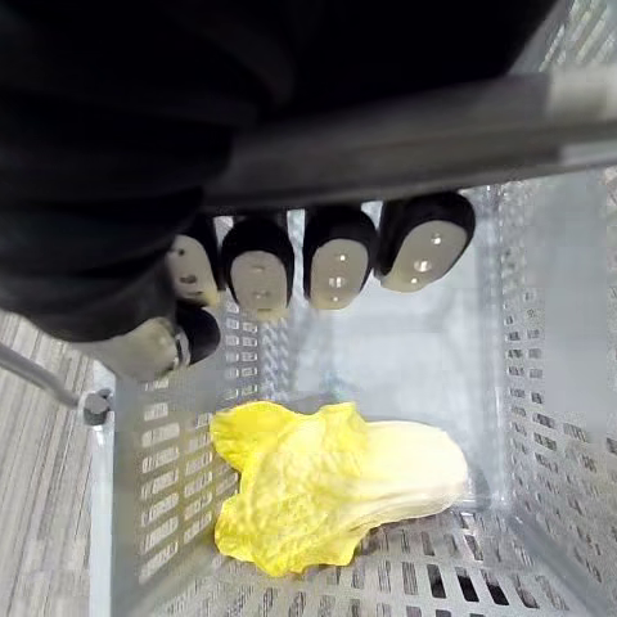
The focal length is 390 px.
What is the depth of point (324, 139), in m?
0.063
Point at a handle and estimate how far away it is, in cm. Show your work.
Position in the image: (471, 124)
Edges: (443, 93), (455, 186)
Apparent size = sqrt((455 - 443)^2 + (186 - 93)^2) = 94 px
True size: about 1.5 cm
Depth = focal length * true size / apparent size = 390 * 1.5 / 94 = 6.2 cm
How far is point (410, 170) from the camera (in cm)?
6.4
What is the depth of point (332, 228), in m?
0.083
